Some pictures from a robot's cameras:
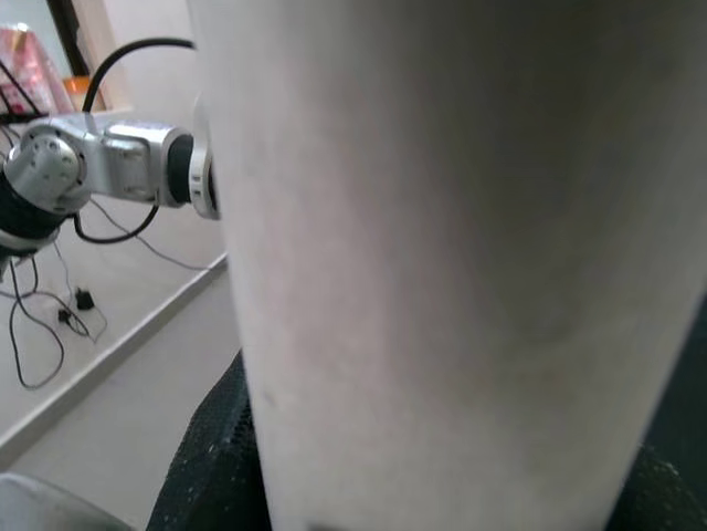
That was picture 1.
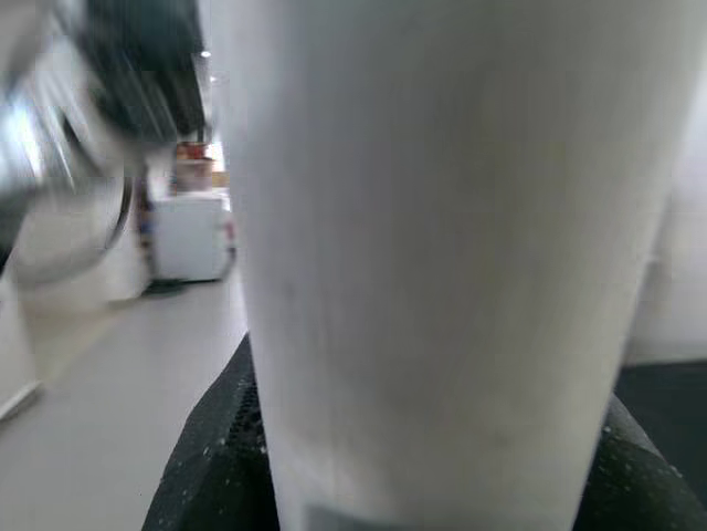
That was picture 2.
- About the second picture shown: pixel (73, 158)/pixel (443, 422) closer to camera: pixel (443, 422)
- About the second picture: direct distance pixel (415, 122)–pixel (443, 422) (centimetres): 3.8
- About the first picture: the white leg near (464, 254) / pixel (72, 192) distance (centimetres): 35.9
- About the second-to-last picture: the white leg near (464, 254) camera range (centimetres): 5.0
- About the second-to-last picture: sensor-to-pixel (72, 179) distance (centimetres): 31.9
